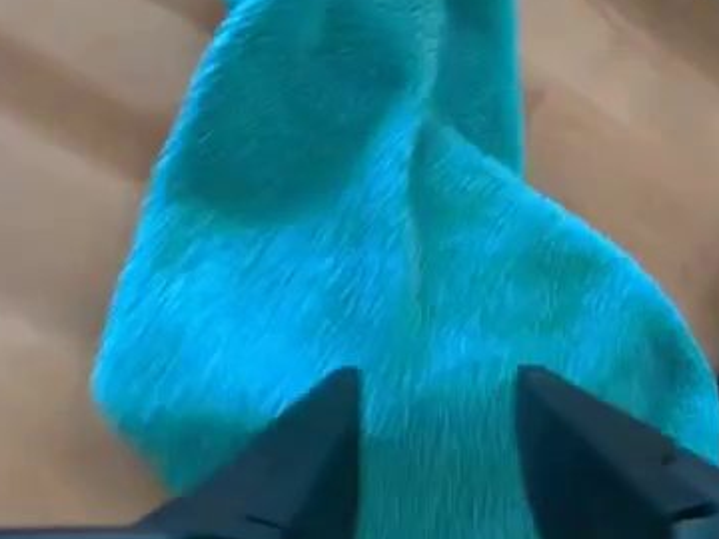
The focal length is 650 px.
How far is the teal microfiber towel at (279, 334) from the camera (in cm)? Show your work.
Actual size ≈ 12.7 cm
Edges: (105, 411), (563, 211)
Size in the image = √((563 - 105)² + (411 - 211)²) = 500 px
Depth = focal length · actual size / size in the image = 650 · 12.7 / 500 = 16.5 cm
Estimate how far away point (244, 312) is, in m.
0.16
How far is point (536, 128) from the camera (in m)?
0.19
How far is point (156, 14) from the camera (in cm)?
16.6
